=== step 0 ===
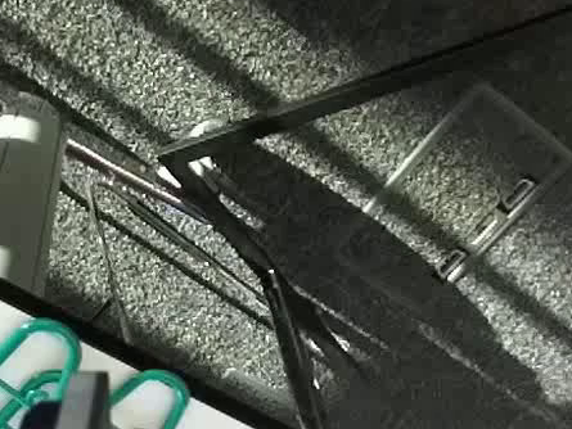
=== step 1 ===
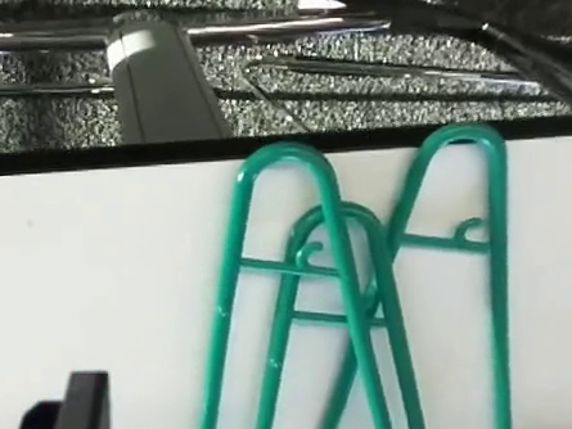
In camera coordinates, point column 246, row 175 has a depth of 0.4m.
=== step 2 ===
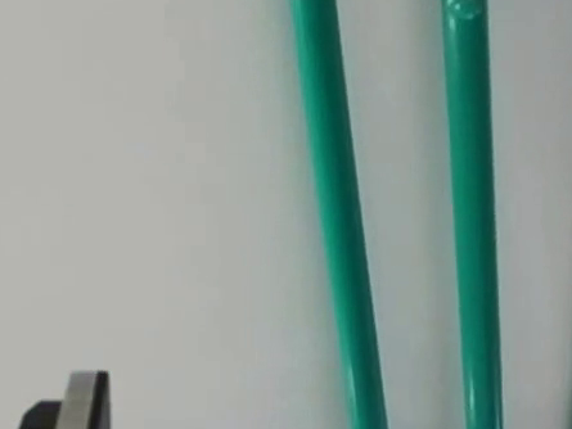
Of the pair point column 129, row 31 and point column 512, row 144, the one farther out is point column 512, row 144.
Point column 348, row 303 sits 0.2m from the camera.
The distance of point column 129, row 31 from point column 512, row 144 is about 0.1m.
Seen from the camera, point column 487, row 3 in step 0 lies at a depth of 1.3m.
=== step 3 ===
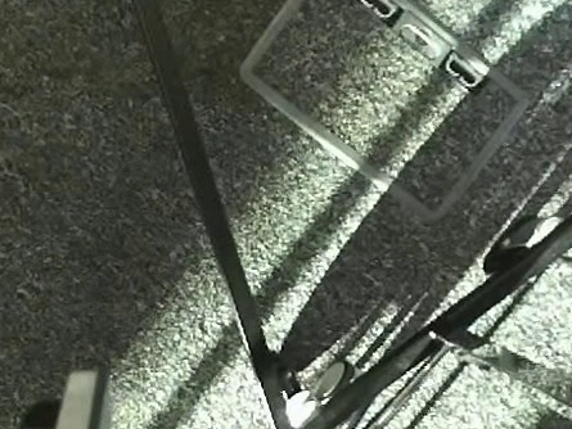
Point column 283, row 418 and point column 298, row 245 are 0.3m apart.
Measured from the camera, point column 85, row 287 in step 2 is 0.2m away.
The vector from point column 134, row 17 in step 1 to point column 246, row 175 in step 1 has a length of 0.7m.
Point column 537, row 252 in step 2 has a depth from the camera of 0.2m.
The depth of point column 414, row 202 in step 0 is 1.5m.
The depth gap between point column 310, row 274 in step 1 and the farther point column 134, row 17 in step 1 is 0.6m.
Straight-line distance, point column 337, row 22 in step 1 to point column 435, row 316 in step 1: 0.6m.
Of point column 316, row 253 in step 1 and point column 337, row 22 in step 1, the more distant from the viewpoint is point column 337, row 22 in step 1.
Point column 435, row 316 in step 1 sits 0.5m from the camera.
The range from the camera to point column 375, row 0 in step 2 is 0.2m.
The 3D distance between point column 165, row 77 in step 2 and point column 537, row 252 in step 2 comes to 0.1m.
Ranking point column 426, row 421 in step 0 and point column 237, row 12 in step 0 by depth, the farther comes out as point column 426, row 421 in step 0.
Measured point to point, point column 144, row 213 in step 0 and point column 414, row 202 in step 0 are 0.4m apart.
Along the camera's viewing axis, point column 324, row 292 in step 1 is 0.4m out.
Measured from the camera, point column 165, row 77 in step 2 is 0.2m away.
